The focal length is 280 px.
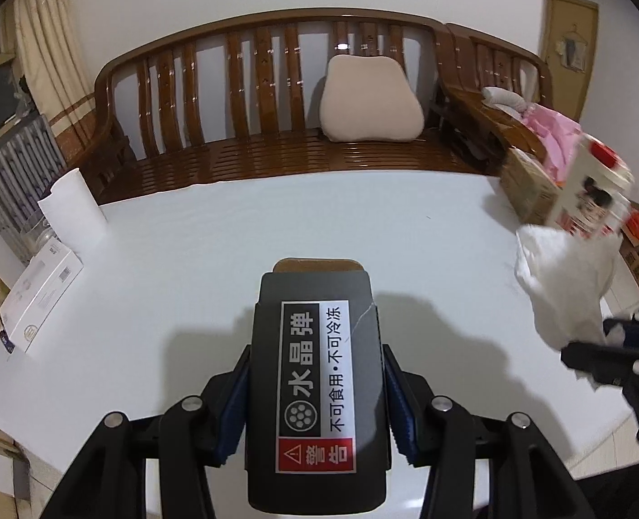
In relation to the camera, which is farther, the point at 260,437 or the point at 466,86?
the point at 466,86

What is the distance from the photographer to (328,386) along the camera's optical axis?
0.299 ft

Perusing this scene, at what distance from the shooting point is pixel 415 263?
1.025ft

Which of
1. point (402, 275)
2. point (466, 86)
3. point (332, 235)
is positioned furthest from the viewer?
point (466, 86)

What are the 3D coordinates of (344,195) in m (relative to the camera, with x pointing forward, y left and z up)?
(0.406, -0.038, 0.097)

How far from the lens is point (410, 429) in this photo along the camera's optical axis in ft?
0.222

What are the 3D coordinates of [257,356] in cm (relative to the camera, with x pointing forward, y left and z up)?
(9.8, 2.4, -3.7)

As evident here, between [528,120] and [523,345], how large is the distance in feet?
3.850

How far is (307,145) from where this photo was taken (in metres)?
1.025

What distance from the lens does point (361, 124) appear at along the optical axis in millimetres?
965

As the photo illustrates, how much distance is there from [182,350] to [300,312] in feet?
0.666

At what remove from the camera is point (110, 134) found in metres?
0.922

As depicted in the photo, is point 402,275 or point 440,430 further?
point 402,275

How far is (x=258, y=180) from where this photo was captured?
0.447m

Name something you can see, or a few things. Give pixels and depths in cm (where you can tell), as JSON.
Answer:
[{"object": "flat white box", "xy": [39, 303]}, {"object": "white table", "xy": [275, 230], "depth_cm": 36.0}, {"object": "paper towel roll", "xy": [71, 212]}, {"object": "dark grey box", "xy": [318, 383], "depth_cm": 9.2}, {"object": "beige cushion", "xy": [369, 99], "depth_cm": 93.2}, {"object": "cardboard box", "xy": [532, 188], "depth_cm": 31.9}]

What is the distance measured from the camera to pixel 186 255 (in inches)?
13.25

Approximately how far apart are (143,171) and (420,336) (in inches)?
50.82

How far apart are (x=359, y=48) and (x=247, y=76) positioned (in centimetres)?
50.5
